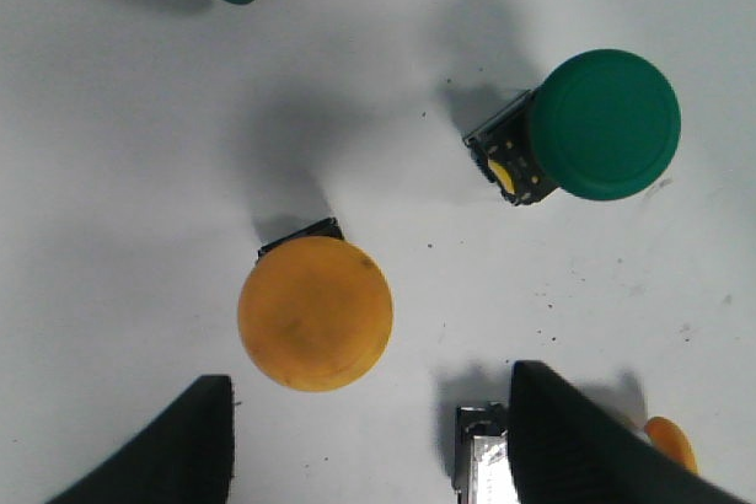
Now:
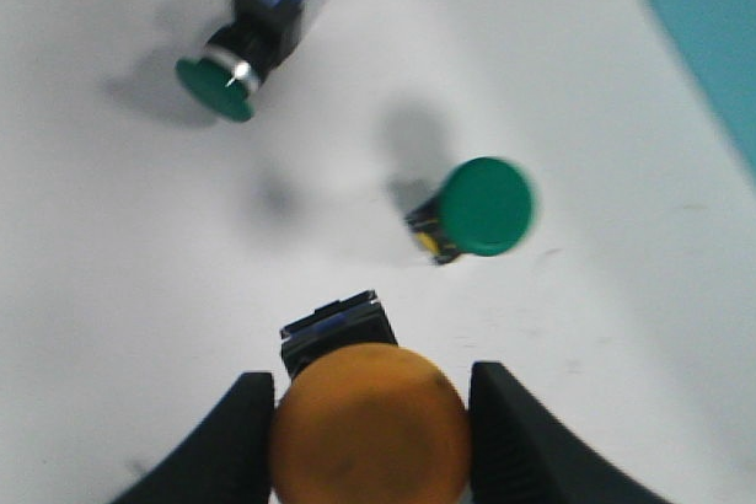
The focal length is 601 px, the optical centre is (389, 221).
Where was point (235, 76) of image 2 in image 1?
out of view
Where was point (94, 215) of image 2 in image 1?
[55, 133]
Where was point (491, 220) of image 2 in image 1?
[606, 142]
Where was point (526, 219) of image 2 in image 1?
[661, 140]
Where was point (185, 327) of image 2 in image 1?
[179, 279]
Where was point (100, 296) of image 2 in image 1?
[70, 238]
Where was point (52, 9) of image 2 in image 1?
out of view
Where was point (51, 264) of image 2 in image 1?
[5, 197]
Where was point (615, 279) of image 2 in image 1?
[745, 221]
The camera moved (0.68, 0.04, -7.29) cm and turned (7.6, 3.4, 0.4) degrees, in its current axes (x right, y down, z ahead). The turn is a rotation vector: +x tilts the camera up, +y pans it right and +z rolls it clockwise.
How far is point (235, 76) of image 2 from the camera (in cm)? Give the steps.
Match in image 1: out of view, so can't triangulate
Depth ≈ 25.4 cm
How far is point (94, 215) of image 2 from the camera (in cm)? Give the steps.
Match in image 1: (55, 133)
Lens distortion: small
Corrected for the turn = (55, 133) rotated by (-7.6, -3.4, -0.4) degrees = (10, 214)
Shift in x = 10 - 94 = -84 px
Pixels from centre = 10 - 389 = -379 px
Depth = (focal length × move right - pixels from centre × move ahead) / shift = (601 × 0.68 - (-379) × (-7.29)) / (-84) = (408.68 - 2762.91) / (-84) = -2354.23 / (-84) = 28.0 cm
